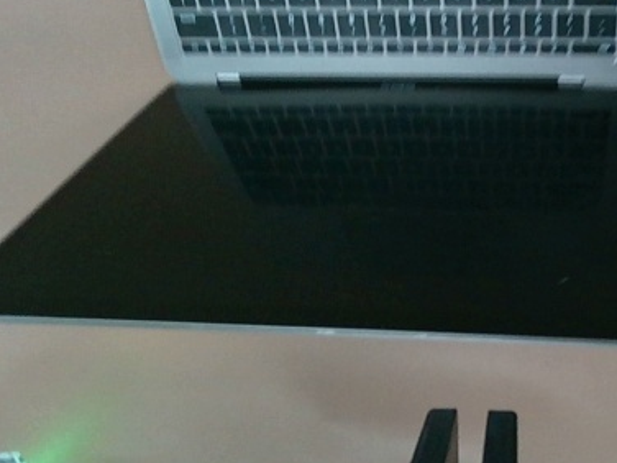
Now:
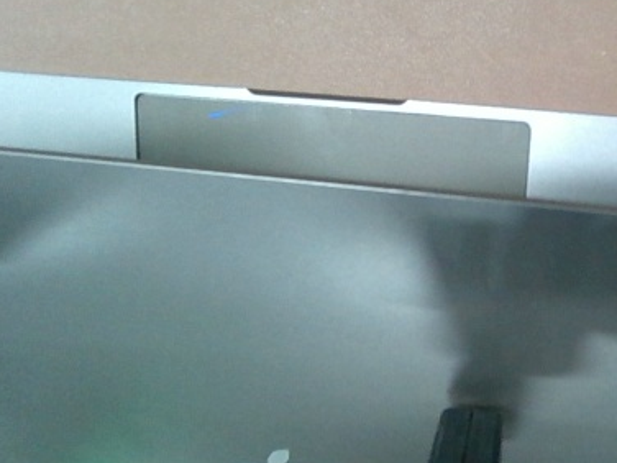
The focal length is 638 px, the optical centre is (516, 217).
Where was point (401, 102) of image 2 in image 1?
out of view
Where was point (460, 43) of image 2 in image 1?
out of view
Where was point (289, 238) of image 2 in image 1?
out of view
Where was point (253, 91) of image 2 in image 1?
out of view
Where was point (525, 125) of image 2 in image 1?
out of view
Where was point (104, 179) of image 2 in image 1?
out of view
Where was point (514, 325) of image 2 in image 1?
out of view
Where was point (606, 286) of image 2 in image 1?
out of view
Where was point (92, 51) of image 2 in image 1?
out of view
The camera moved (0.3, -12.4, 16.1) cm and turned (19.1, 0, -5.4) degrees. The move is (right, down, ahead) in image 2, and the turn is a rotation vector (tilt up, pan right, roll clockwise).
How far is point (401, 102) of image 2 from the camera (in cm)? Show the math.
In image 1: out of view, so can't triangulate
Depth by eye: about 20.7 cm
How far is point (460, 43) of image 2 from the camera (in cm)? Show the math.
In image 1: out of view, so can't triangulate
Depth by eye: about 20.7 cm
